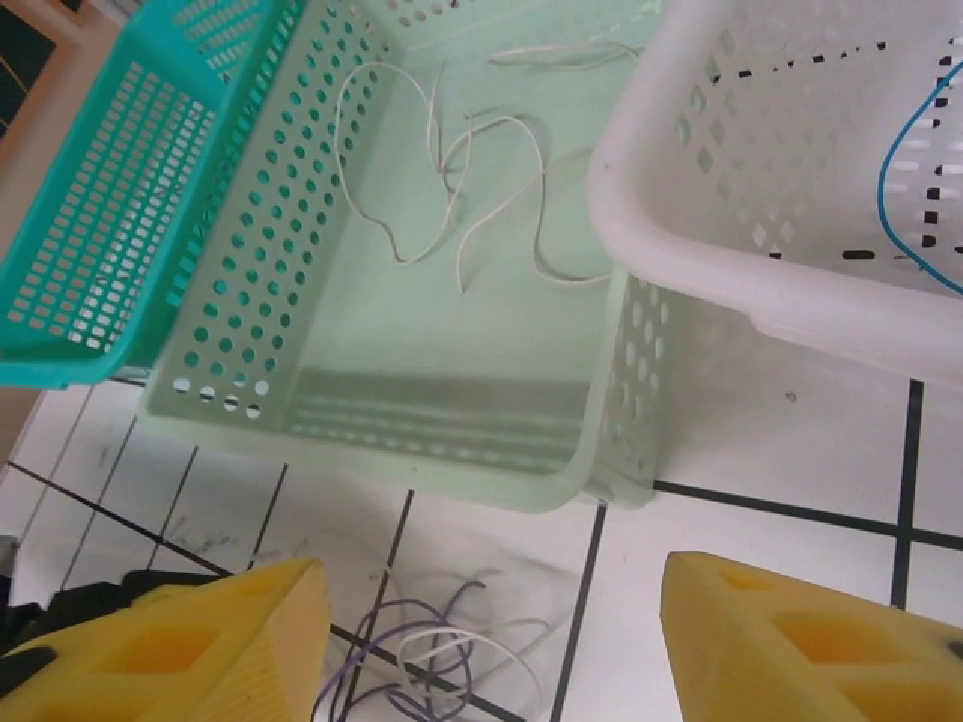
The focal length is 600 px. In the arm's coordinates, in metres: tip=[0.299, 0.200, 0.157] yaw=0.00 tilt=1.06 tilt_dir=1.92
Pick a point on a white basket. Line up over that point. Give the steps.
White basket: pixel (763, 109)
Spot straight below the gripper: (716, 639)
Gap right in the picture ≈ 0.061 m
Gap up in the picture ≈ 0.154 m
Picture right, in the arm's axes = (cos(yaw), sin(yaw)) = (cos(0.00), sin(0.00)) = (1.000, 0.000)
Picture up, in the arm's axes = (-sin(yaw), cos(yaw)) = (0.000, 1.000)
Move = gap right · picture right + gap up · picture up = 0.061 · (1.000, 0.000) + 0.154 · (0.000, 1.000) = (0.061, 0.154) m
Target = tip + move = (0.299, 0.200) + (0.061, 0.154) = (0.360, 0.354) m
Distance to move = √(0.061² + 0.154²) = 0.166 m
Lined up to begin with (within 0.02 m)? 0.166 ≥ 0.02, so no
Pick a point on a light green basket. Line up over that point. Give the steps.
Light green basket: pixel (322, 354)
Spot straight below the gripper: (716, 639)
Gap right in the picture ≈ -0.201 m
Gap up in the picture ≈ 0.170 m
Picture right, in the arm's axes = (cos(yaw), sin(yaw)) = (cos(0.00), sin(0.00)) = (1.000, 0.000)
Picture up, in the arm's axes = (-sin(yaw), cos(yaw)) = (0.000, 1.000)
Move = gap right · picture right + gap up · picture up = -0.201 · (1.000, 0.000) + 0.170 · (0.000, 1.000) = (-0.201, 0.170) m
Target = tip + move = (0.299, 0.200) + (-0.201, 0.170) = (0.098, 0.370) m
Distance to move = √((-0.201)² + 0.170²) = 0.263 m
Lined up to begin with (within 0.02 m)? 0.263 ≥ 0.02, so no
